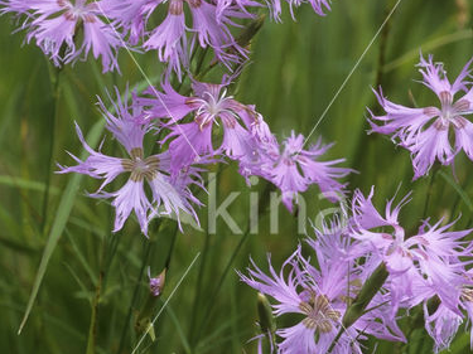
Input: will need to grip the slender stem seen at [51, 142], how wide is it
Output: 0.2 cm
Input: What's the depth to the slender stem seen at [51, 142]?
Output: 48.6 cm
